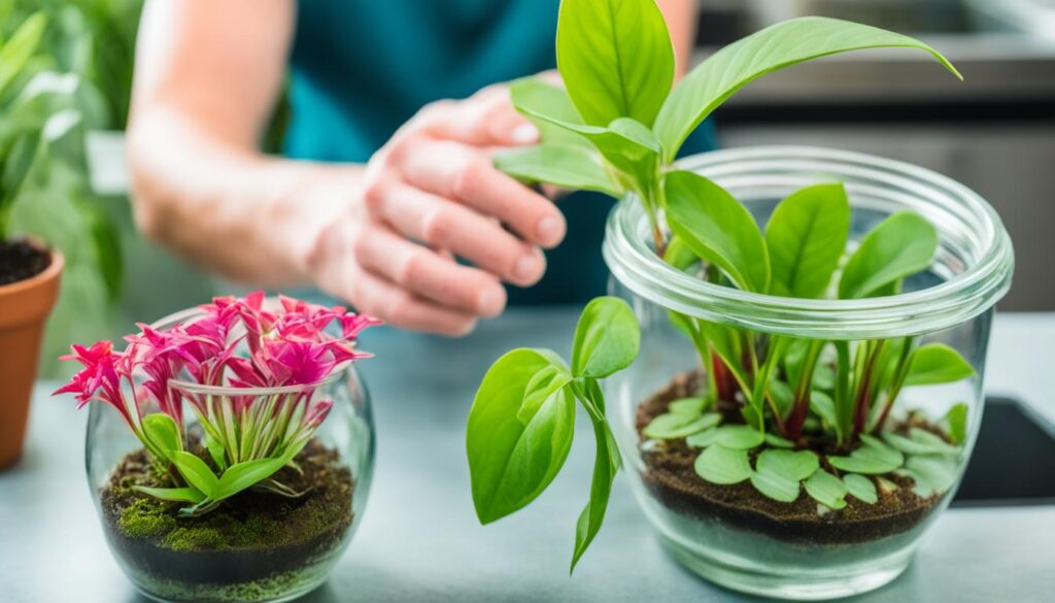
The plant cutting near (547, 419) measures 5.8 cm across.
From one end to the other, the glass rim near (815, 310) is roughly 15.3 cm.
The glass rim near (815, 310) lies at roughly 64.3 cm from the camera.
